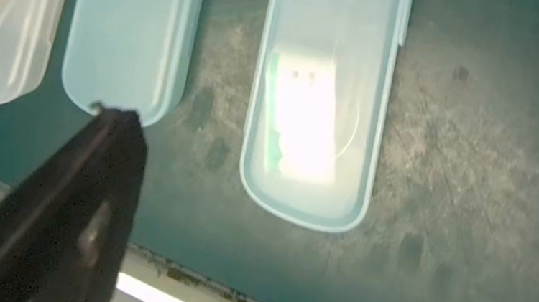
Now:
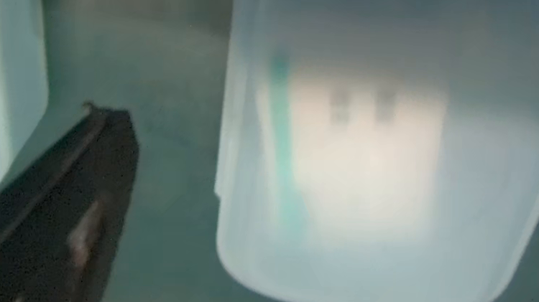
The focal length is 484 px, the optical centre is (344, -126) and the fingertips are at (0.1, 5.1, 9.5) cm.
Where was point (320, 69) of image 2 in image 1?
[288, 56]
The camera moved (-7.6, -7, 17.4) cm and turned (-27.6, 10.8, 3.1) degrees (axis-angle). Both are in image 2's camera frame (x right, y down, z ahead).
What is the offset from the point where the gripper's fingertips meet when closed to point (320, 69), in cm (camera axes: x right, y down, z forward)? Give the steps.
Same point in image 1: (288, 56)
Lens distortion: small, but non-square pixels can throw off triangulation
Depth ≈ 11.2 cm
Right of the camera ≈ -0.6 cm
Down from the camera ≈ 4.2 cm
Offset = (right, down, depth) - fingertips = (-0.6, 4.2, 11.2) - (0.1, 5.1, 9.5) = (-0.7, -0.9, 1.7) cm
Between the fingers? no
